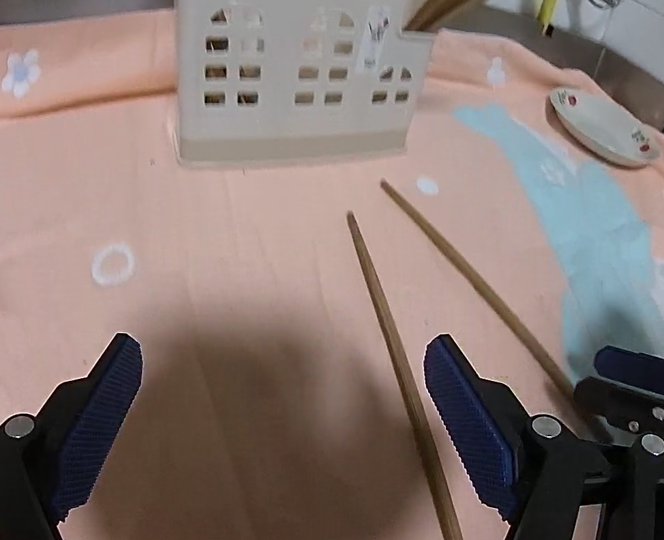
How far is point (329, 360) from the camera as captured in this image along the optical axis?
202 mm

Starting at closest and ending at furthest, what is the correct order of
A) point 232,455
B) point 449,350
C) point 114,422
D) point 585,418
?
point 114,422 → point 449,350 → point 232,455 → point 585,418

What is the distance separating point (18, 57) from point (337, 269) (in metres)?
0.345

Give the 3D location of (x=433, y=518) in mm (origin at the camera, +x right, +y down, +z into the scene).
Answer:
(47, 108, 156)

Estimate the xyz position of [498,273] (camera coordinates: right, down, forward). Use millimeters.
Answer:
(112, 4, 269)

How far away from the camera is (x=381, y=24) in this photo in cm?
24.6

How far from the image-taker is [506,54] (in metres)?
0.481

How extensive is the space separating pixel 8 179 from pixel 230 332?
21.1cm

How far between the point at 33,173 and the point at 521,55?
0.590 metres

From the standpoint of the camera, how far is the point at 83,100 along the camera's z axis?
0.311m

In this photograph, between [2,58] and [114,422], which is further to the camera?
[2,58]

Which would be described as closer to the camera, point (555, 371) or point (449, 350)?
point (449, 350)

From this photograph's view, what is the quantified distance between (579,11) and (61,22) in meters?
0.727

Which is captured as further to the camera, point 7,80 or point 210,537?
point 7,80

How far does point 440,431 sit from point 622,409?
0.094 metres

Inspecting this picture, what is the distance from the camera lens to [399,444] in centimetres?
17.8

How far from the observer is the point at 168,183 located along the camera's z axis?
10.44 inches

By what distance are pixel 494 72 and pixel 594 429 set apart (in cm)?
46.9

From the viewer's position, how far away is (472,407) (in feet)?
0.292

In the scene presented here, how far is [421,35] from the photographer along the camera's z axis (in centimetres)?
26.7

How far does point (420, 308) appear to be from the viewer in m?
0.236

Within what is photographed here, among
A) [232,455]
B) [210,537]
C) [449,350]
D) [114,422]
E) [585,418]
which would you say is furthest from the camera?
[585,418]

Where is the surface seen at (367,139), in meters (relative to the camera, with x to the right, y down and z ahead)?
(0.029, -0.102, 0.321)
